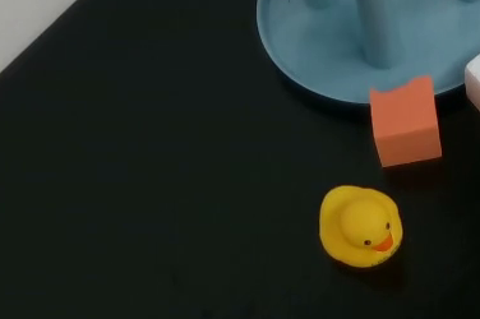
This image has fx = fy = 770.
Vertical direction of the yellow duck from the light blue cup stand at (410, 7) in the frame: down
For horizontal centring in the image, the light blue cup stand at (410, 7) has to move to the left.
